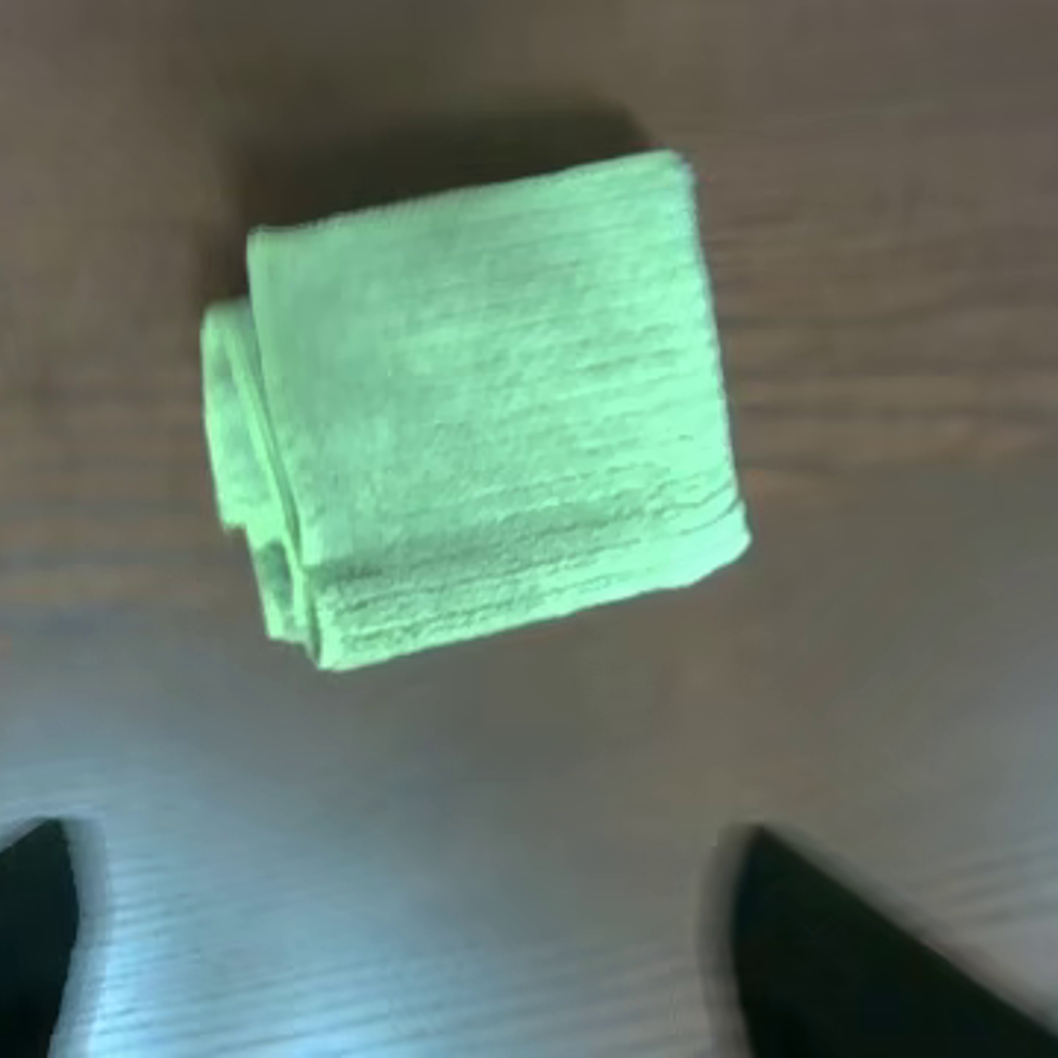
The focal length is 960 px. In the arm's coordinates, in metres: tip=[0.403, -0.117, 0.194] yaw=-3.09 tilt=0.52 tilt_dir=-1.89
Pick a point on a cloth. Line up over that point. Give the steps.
Cloth: at (468, 401)
Going straight down, the gripper lands at: (258, 656)
Error right in the picture ≈ 0.054 m
Error up in the picture ≈ 0.074 m
Picture right, in the arm's axes = (cos(yaw), sin(yaw)) = (cos(-3.09), sin(-3.09)) = (-0.999, -0.052)
Picture up, in the arm's axes = (-sin(yaw), cos(yaw)) = (0.052, -0.999)
Move = error right × picture right + error up × picture up = 0.054 × (-0.999, -0.052) + 0.074 × (0.052, -0.999) = (-0.050, -0.077) m
Goal = tip + move = (0.403, -0.117) + (-0.050, -0.077) = (0.353, -0.194) m
Distance to move = √((-0.050)² + (-0.077)²) = 0.092 m
Lined up before moving (within 0.02 m)? 0.092 ≥ 0.02, so no
